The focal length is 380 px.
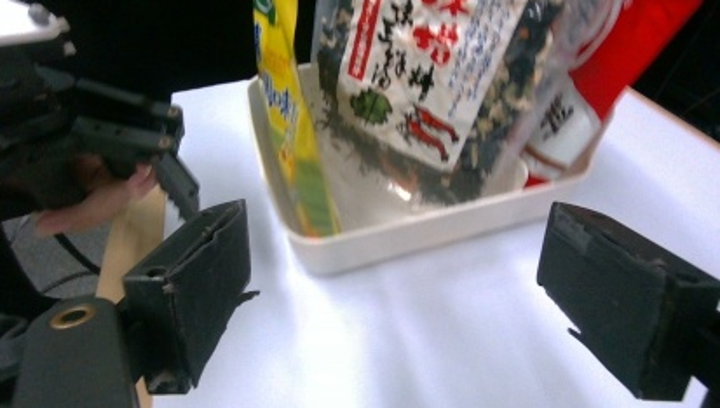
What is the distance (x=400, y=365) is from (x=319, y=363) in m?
0.048

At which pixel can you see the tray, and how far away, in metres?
(407, 232), 0.245 metres

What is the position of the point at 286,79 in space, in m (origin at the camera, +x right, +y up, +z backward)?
(-0.037, 0.063, -0.192)

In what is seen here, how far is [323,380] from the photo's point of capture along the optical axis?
8.74 inches

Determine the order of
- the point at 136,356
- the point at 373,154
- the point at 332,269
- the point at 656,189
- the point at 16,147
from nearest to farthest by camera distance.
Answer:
the point at 136,356 < the point at 16,147 < the point at 332,269 < the point at 373,154 < the point at 656,189

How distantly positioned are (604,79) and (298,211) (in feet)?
0.594

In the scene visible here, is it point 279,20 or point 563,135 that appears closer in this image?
point 279,20

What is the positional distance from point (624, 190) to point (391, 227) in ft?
0.739

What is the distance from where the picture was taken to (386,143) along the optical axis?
272mm

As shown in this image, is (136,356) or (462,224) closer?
(136,356)

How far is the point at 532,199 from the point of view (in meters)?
0.264

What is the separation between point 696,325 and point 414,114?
0.663ft

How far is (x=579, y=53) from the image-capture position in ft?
0.676

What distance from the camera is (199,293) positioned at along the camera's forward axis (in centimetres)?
7.1

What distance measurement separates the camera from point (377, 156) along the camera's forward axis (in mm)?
285

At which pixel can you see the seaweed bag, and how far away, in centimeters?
[424, 75], 23.3 centimeters

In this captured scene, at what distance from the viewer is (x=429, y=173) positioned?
0.267m

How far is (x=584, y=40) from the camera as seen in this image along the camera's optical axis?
0.201 meters

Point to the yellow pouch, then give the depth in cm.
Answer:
[293, 128], 19.8 cm

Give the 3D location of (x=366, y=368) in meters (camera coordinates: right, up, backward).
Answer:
(0.004, -0.099, -0.226)
